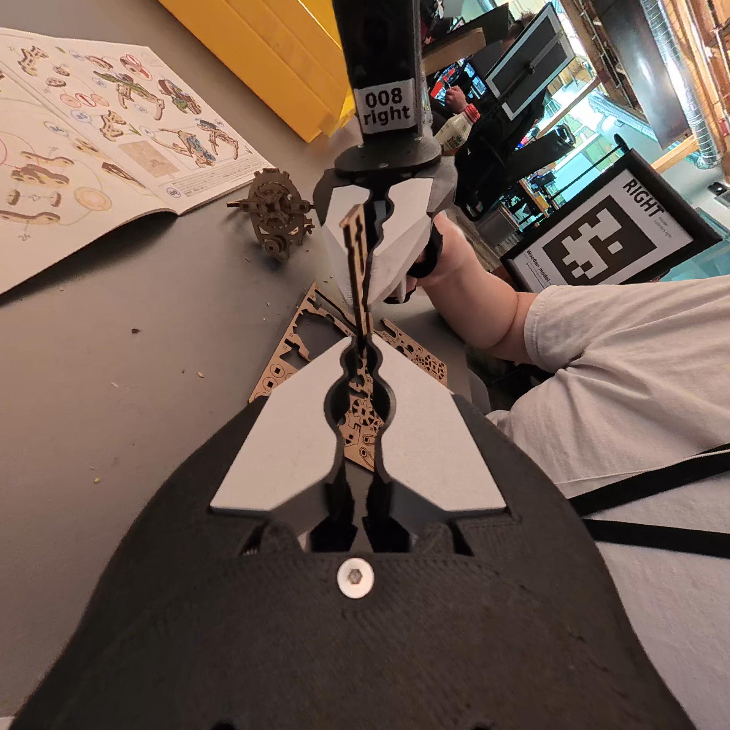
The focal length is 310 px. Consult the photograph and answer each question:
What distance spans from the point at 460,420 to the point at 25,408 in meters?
0.168

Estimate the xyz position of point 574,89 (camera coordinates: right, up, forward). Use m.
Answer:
(3.390, 4.447, 4.951)

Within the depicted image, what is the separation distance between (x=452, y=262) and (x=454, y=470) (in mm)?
268

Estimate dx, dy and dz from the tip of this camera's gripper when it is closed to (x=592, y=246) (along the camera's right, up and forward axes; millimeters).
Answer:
(503, 247, 522)

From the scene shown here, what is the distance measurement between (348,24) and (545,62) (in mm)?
1883

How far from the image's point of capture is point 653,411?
0.864ft

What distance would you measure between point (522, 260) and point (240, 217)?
0.748 meters

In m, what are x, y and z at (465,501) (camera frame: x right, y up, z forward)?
(0.022, -0.029, 0.066)

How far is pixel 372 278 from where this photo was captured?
145 millimetres

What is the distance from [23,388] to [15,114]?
0.150 metres

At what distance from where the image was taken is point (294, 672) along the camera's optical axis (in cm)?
4.1

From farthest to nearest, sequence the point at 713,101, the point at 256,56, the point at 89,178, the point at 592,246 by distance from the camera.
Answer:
1. the point at 713,101
2. the point at 592,246
3. the point at 256,56
4. the point at 89,178

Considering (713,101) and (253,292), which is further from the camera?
(713,101)

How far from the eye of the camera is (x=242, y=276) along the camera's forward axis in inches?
9.02

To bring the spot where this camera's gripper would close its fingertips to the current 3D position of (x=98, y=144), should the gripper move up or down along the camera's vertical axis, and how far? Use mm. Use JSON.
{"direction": "up", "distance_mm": 128}

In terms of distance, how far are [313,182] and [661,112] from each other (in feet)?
24.224

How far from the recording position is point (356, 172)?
0.654 ft

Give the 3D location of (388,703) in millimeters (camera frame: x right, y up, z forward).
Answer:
(3, -43, 39)

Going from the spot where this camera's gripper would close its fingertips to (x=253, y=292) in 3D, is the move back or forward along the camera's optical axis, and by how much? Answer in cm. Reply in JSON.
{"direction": "forward", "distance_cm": 7.7}

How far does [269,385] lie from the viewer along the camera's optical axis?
0.652 feet

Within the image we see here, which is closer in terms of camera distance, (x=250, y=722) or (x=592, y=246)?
(x=250, y=722)

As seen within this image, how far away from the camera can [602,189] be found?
0.659m

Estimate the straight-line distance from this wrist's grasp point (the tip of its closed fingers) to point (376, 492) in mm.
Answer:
117

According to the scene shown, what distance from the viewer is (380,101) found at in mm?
203

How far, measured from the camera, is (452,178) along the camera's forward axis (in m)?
0.182

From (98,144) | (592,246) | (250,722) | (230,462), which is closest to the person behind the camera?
(250,722)

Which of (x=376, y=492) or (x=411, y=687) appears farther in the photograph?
(x=376, y=492)
